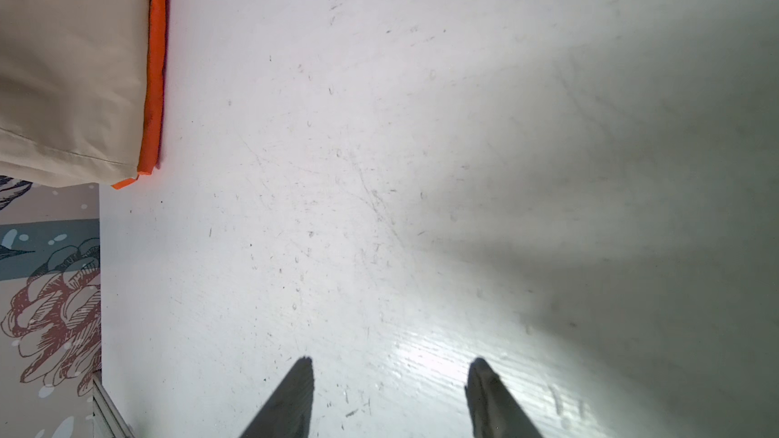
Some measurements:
axial distance tip to the beige cloth at <51, 49> (mm): 230
gripper-frame vertical shift to the orange shorts at <155, 49> (mm): up by 75
left or right the orange shorts at <155, 49>: left
required lateral move for the beige cloth at <51, 49>: left
